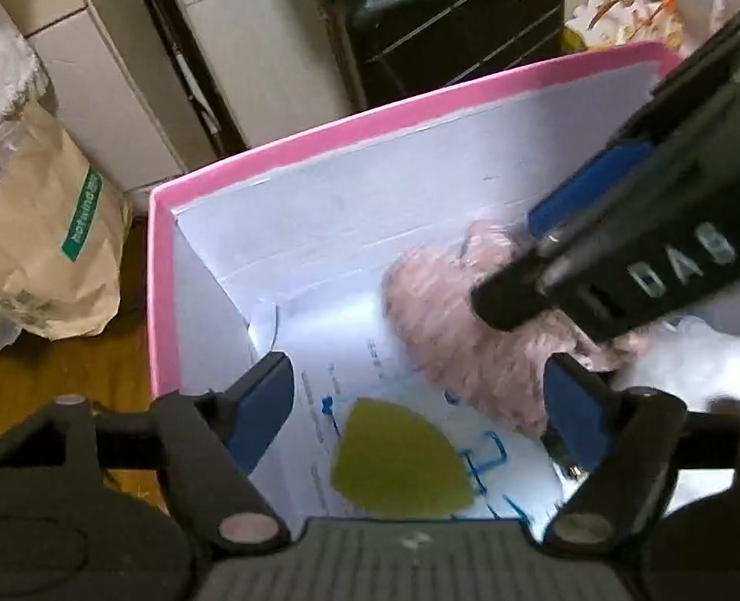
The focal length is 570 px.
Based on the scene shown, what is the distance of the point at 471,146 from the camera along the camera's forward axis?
0.653ft

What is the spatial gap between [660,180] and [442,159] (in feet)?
0.38

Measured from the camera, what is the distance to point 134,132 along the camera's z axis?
103.2cm

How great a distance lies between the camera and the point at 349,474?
0.604 ft

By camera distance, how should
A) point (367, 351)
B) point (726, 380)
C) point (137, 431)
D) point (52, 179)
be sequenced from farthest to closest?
point (52, 179), point (367, 351), point (726, 380), point (137, 431)

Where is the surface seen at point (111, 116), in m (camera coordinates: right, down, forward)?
(-0.510, -0.343, 0.987)

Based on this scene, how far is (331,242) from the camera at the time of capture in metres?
0.23

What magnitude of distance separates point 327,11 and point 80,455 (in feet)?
2.45

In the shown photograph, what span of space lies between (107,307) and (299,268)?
780 millimetres

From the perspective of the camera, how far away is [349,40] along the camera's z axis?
68.6cm

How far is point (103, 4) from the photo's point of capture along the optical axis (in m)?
0.82

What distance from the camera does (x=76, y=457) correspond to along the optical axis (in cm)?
7.5

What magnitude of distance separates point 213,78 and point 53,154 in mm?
301

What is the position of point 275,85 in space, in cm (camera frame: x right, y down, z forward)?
(-17.0, -37.2, 93.8)

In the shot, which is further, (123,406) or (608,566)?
(123,406)

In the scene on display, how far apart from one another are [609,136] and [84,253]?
838 millimetres

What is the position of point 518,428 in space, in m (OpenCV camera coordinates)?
(0.052, 0.047, 0.197)

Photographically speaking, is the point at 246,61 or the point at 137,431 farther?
the point at 246,61

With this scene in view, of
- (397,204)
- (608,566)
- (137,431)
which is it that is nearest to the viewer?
(608,566)

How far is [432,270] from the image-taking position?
0.20 meters

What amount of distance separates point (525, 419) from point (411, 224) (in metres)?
0.09

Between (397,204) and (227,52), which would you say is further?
(227,52)

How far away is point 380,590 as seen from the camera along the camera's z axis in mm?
51
